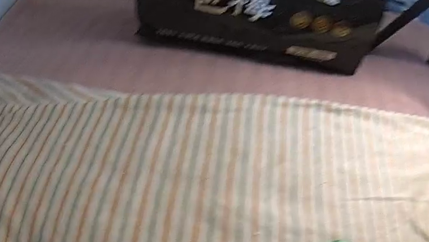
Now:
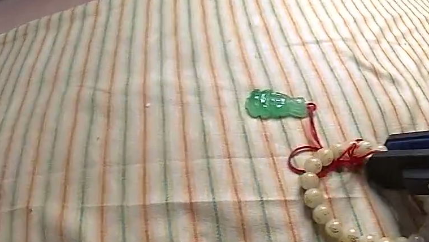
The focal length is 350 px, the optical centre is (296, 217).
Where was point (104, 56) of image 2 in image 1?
[222, 168]
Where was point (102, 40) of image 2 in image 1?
[220, 147]
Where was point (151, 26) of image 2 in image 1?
[263, 148]
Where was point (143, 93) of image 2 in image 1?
[253, 219]
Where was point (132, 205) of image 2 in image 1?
out of view
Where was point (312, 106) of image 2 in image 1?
out of view
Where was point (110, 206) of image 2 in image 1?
out of view
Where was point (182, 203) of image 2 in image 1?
out of view
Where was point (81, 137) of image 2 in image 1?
out of view
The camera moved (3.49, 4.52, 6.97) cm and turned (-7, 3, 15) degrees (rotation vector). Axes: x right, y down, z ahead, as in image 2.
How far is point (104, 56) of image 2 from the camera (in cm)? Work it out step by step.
Same point in image 1: (222, 168)
Lens distortion: too large to triangulate
Depth ~ 16.3 cm
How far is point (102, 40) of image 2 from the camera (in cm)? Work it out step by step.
Same point in image 1: (220, 147)
Lens distortion: too large to triangulate
Depth ~ 16.9 cm
